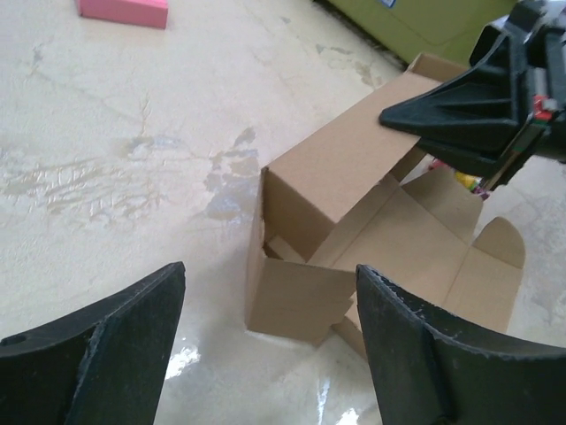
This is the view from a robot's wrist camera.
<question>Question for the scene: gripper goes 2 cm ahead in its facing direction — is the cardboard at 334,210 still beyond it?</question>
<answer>Yes.</answer>
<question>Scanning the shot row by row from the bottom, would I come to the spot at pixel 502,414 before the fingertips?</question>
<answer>Yes.</answer>
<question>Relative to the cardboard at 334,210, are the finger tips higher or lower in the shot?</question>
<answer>Lower.</answer>
